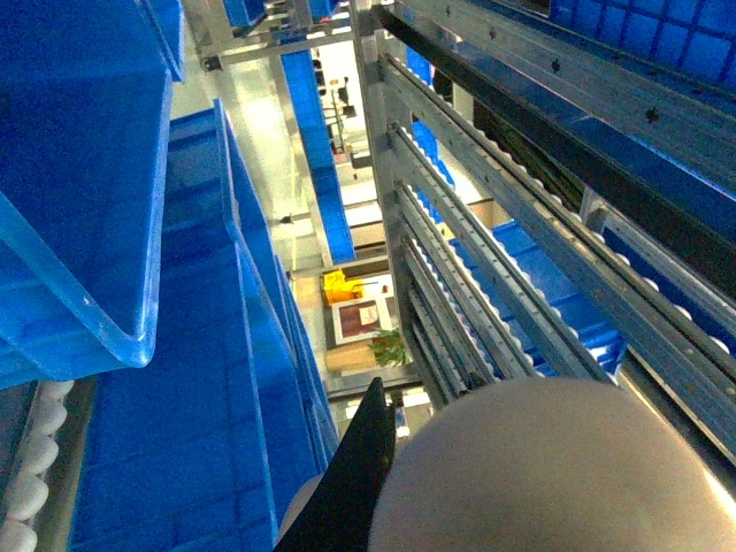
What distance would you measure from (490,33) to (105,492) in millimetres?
581

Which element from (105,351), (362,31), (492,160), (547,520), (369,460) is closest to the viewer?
(547,520)

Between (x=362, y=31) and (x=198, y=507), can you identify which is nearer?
(x=198, y=507)

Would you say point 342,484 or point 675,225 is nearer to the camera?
point 342,484

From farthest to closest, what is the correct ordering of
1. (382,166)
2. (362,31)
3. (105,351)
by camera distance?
(382,166) > (362,31) > (105,351)

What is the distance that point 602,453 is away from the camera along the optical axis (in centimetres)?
6.6

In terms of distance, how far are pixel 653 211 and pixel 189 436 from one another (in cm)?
44.7

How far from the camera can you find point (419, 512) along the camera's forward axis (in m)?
0.069

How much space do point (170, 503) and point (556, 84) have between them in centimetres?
49.7

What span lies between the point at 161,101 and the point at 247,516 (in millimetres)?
383

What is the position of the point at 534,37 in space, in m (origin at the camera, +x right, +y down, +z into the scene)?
(0.144, -0.232, 0.429)

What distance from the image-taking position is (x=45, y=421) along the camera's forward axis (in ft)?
1.326

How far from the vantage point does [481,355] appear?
97.3cm

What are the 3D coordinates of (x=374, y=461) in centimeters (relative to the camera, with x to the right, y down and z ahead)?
(-0.1, 3.2, 8.4)

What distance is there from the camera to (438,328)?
1.224 metres

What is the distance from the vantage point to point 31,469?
37.4cm

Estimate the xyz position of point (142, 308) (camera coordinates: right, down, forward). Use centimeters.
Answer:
(-12.0, 1.1, 23.5)

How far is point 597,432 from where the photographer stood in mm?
68

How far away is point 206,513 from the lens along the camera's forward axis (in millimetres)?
378

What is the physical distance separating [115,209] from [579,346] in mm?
497

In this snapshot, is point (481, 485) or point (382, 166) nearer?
point (481, 485)

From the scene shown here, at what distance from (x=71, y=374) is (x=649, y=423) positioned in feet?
0.739

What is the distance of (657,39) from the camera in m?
0.353
